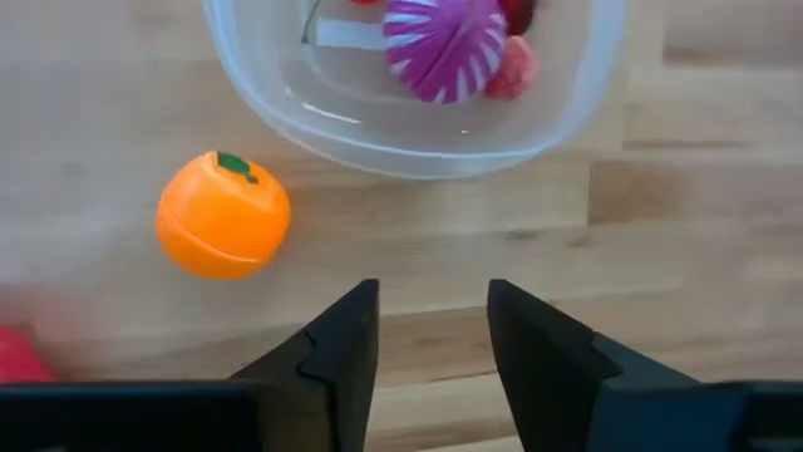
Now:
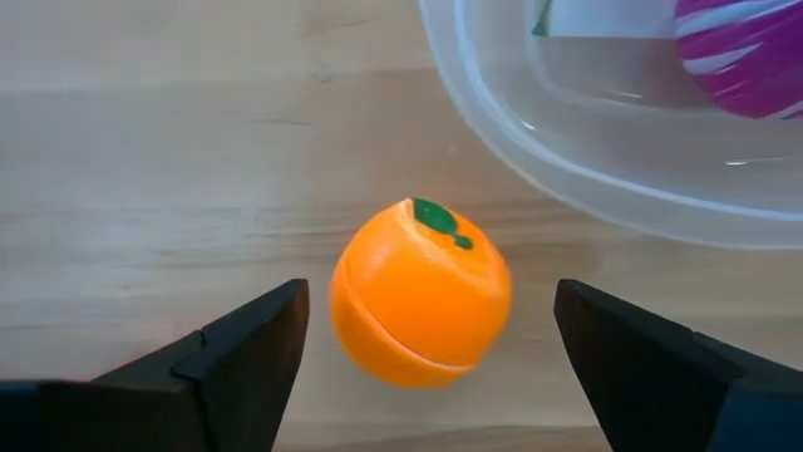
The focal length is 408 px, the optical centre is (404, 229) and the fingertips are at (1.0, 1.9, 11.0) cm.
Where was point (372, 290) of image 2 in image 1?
[183, 211]
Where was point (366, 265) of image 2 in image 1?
[180, 195]
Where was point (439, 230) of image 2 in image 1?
[235, 172]
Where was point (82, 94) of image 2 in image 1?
out of view
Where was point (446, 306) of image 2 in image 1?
[236, 219]
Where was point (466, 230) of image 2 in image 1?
[255, 172]
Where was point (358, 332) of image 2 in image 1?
[176, 241]
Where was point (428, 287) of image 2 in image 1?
[222, 206]
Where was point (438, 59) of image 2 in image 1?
[218, 50]
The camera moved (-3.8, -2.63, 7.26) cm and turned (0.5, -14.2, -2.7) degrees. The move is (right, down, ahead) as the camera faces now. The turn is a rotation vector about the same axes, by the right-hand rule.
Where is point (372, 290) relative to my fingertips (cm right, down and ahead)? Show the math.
Same point in image 1: (183, 211)
Lens distortion: small
Without the rotation = (183, 211) rotated by (-0.5, 14.2, 2.7) degrees = (301, 209)
Shift in y = 209 - 290 = -81 px
Pixels from centre = 209 - 229 = -20 px
Depth = (focal length * move down - pixels from centre * move ahead) / shift = (408 * (-2.63) - (-20) * 7.26) / (-81) = (-1073.04 - (-145.2)) / (-81) = -927.84 / (-81) = 11.5 cm
Right of the camera = (x - centre x) * depth / focal length = (372 - 404) * 11.5 / 408 = -0.9 cm
Down from the camera = (y - centre y) * depth / focal length = (290 - 229) * 11.5 / 408 = 1.7 cm
From the fingertips = (right, down, depth) - fingertips = (-0.9, 1.7, 11.5) - (1.0, 1.9, 11.0) = (-1.9, -0.2, 0.5) cm
Between the fingers? yes
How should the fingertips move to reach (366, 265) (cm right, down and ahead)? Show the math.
Same point in image 1: (180, 195)
Lens distortion: small
Without the rotation = (180, 195) rotated by (-0.5, 14.2, 2.7) degrees = (300, 194)
Shift in y = 194 - 265 = -71 px
Pixels from centre = 194 - 229 = -35 px
Depth = (focal length * move down - pixels from centre * move ahead) / shift = (408 * (-2.63) - (-35) * 7.26) / (-71) = (-1073.04 - (-254.1)) / (-71) = -818.94 / (-71) = 11.5 cm
Right of the camera = (x - centre x) * depth / focal length = (366 - 404) * 11.5 / 408 = -1.1 cm
Down from the camera = (y - centre y) * depth / focal length = (265 - 229) * 11.5 / 408 = 1.0 cm
From the fingertips = (right, down, depth) - fingertips = (-1.1, 1.0, 11.5) - (1.0, 1.9, 11.0) = (-2.1, -0.9, 0.5) cm
Between the fingers? maybe
